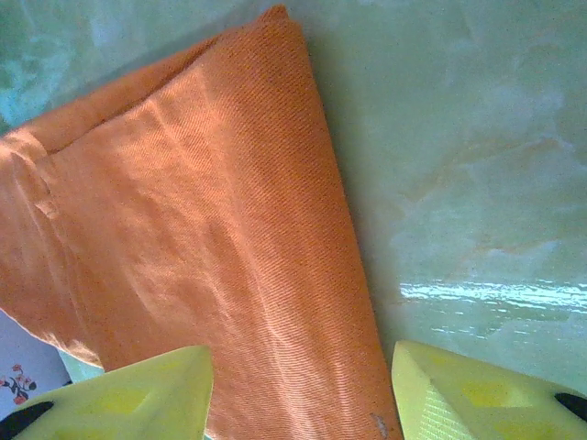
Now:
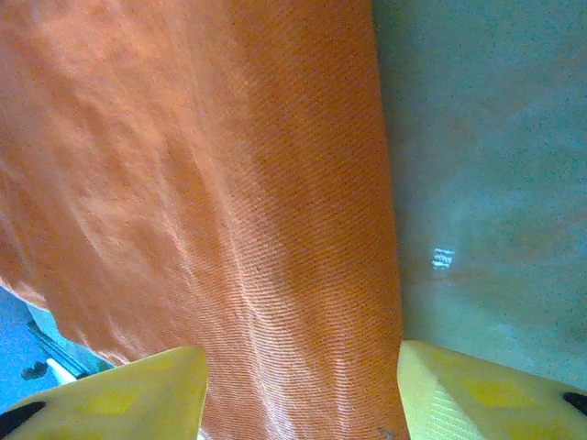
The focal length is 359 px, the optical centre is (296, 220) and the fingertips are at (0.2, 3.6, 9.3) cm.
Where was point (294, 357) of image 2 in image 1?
[307, 365]
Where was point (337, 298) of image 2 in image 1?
[330, 319]
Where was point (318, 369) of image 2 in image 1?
[324, 373]
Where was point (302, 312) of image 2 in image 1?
[309, 331]
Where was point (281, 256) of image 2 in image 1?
[292, 295]
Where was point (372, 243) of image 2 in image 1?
[349, 280]
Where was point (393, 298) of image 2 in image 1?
[366, 315]
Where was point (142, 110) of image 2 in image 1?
[190, 201]
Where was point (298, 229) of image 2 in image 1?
[301, 277]
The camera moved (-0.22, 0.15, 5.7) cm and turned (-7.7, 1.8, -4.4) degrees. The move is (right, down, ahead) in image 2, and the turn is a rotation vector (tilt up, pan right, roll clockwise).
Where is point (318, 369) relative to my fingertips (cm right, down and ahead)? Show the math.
In image 1: (324, 373)
Lens distortion: small
Corrected for the turn = (324, 373) rotated by (7.7, -1.8, 4.4) degrees = (302, 320)
Disparity in y = 320 − 369 = -49 px
Pixels from centre = 320 − 220 = 100 px
Depth = (focal length × move down − pixels from centre × move ahead) / disparity = (359 × 0.15 − 100 × 5.7) / (-49) = (53.85 − 570) / (-49) = -516.15 / (-49) = 10.5 cm
Right of the camera = (x − centre x) × depth / focal length = (318 − 296) × 10.5 / 359 = 0.6 cm
Down from the camera = (y − centre y) × depth / focal length = (369 − 220) × 10.5 / 359 = 4.4 cm
From the fingertips = (right, down, depth) − fingertips = (0.6, 4.4, 10.5) − (0.2, 3.6, 9.3) = (0.4, 0.8, 1.2) cm
Between the fingers? maybe
